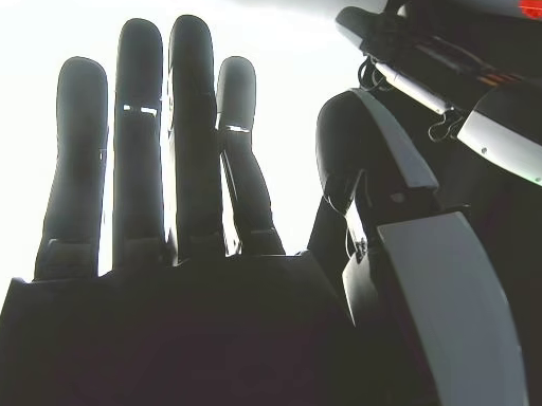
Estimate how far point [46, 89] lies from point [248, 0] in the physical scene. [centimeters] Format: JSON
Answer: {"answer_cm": 22.3}
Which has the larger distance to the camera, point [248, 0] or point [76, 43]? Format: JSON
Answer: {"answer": "point [248, 0]"}
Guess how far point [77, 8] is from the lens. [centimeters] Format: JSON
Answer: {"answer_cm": 28.4}
